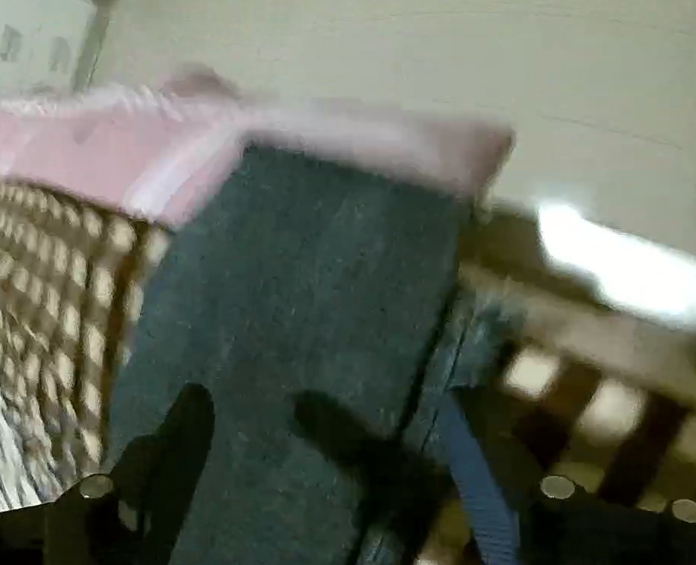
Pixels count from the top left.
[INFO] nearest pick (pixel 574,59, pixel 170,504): pixel 170,504
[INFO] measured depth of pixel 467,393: 100 millimeters
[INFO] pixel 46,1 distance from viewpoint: 1022 millimeters
